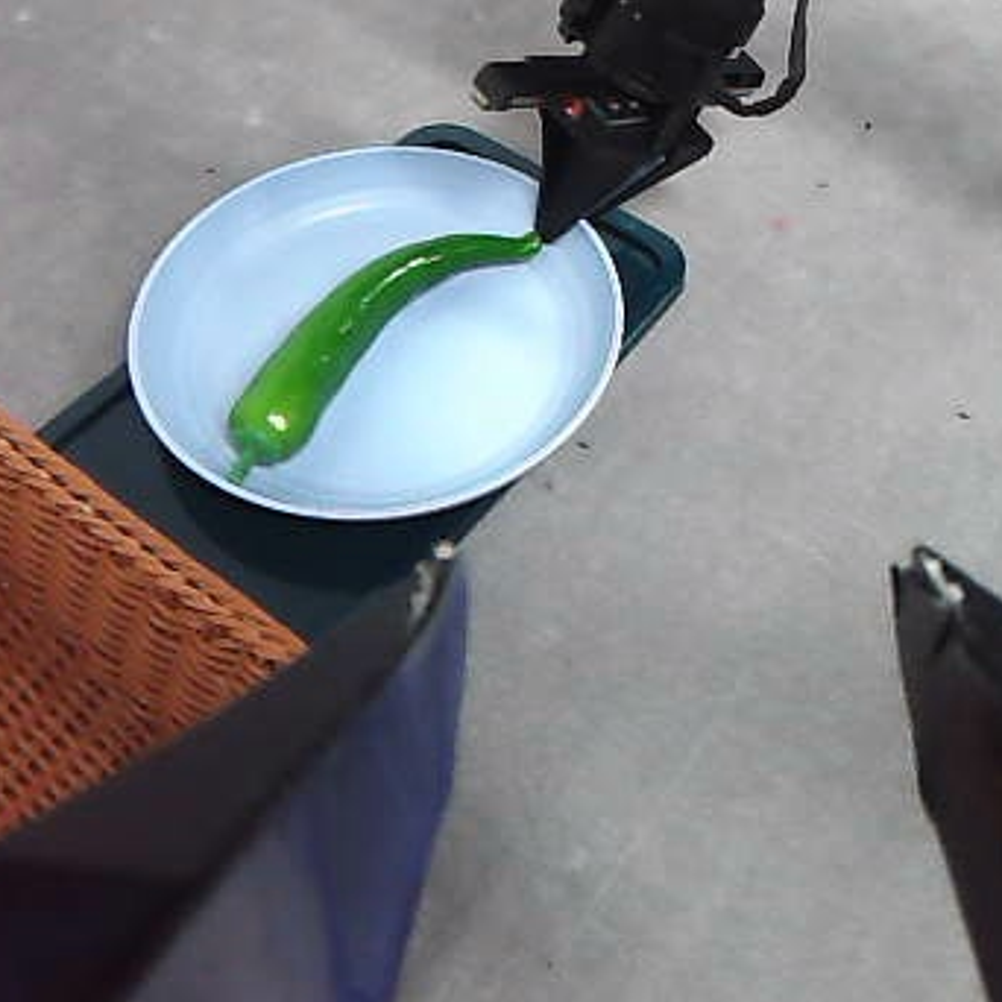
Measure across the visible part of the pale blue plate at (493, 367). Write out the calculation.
Physical span ≈ 20.1 cm
Edge pixels: (130, 332), (619, 332)
Apparent span = 619 − 130 = 489 px
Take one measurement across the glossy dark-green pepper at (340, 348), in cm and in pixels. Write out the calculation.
Physical span ≈ 14.0 cm
Edge pixels: (233, 438), (478, 234)
Apparent span = √((478 − 233)² + (438 − 234)²) = 319 px
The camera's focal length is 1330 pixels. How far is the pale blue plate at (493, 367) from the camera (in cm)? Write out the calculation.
Distance from the camera = focal length × physical span / apparent span = 1330 × 20.1 / 489 = 54.7 cm
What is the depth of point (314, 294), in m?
0.59
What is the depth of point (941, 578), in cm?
12.3
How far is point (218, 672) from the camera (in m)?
0.43
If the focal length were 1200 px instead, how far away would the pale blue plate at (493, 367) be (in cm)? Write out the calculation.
Distance from the camera = focal length × physical span / apparent span = 1200 × 20.1 / 489 = 49.3 cm
